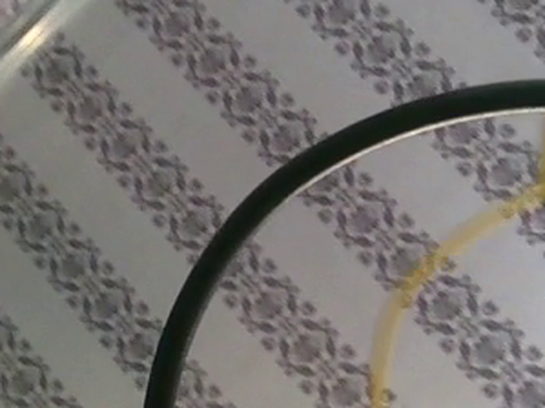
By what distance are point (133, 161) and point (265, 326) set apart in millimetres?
233

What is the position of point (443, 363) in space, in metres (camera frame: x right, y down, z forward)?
(0.170, 0.161, 0.742)

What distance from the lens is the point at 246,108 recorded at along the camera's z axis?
0.788 meters

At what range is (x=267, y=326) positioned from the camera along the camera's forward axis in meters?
0.760

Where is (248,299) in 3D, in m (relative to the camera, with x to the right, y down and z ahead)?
(-0.026, 0.102, 0.765)

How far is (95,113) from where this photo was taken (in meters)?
0.802

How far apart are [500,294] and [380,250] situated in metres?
0.124

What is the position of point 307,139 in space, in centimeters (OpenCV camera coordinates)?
(3.4, -6.8, 77.9)

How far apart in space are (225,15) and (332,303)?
33.4cm

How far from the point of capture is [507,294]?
744 mm

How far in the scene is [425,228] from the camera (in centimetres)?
75.8

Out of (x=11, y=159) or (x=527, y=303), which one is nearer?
(x=527, y=303)

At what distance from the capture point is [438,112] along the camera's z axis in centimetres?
9.2

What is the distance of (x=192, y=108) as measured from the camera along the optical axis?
0.793 m

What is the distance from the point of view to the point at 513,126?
0.761 metres

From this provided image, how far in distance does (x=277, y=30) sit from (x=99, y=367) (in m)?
0.417

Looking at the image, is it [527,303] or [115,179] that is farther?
[115,179]

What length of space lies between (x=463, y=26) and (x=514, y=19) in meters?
0.049

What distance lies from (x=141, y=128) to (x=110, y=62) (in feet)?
0.279

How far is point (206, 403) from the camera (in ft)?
2.479
